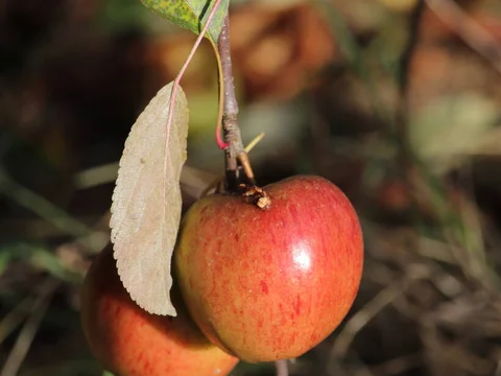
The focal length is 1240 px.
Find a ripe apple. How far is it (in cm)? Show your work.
Pixel: (270, 267)
Endpoints: (189, 309), (358, 224)
Span in the image = √((358 − 189)² + (309 − 224)²) = 189 px
Real span ≈ 6.7 cm
Distance = focal length × real span / span in the image = 1240 × 6.7 / 189 = 44.0 cm
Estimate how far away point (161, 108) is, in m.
0.448
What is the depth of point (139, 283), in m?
0.437
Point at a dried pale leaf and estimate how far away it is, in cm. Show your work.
Pixel: (149, 202)
Endpoints: (141, 306), (164, 87)
Span in the image = √((164 − 141)² + (306 − 87)²) = 220 px
Real span ≈ 7.8 cm
Distance = focal length × real span / span in the image = 1240 × 7.8 / 220 = 44.0 cm
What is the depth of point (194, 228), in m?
0.447
